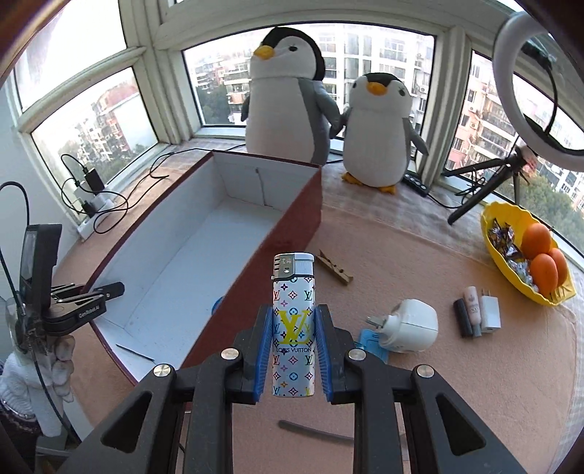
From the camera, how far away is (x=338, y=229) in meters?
0.337

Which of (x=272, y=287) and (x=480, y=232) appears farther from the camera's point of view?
(x=480, y=232)

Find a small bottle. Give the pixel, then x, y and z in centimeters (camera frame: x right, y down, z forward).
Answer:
(473,303), at (24.0, 6.6, 22.4)

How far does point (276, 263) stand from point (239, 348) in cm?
5.5

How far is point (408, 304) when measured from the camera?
0.672 feet

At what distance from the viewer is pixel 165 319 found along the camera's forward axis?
265 mm

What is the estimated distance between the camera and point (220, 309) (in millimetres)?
164

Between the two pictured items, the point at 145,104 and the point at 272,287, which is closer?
the point at 272,287

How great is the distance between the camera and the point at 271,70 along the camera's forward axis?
0.283 metres

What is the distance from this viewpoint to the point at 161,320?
0.264 meters

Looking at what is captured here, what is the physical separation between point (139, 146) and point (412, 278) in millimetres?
791

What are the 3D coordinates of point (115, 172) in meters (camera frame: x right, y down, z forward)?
(-0.540, -0.246, 0.493)

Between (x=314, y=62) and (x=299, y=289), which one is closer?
(x=299, y=289)

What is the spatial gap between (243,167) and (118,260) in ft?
0.745

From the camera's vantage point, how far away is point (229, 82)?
462 millimetres

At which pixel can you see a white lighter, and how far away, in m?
(293,310), 0.114 m

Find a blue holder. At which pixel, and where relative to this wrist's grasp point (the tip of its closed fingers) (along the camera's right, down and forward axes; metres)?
(369, 343), offset (0.085, 0.065, 0.101)

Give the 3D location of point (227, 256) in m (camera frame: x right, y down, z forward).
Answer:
(-0.096, 0.004, 0.320)

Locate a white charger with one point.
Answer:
[490,314]

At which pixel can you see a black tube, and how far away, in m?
(463, 317), 0.221 m

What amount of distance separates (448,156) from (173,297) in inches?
21.67

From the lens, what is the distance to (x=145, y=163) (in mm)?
547

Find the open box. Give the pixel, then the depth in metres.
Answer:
(292, 204), 0.227 metres
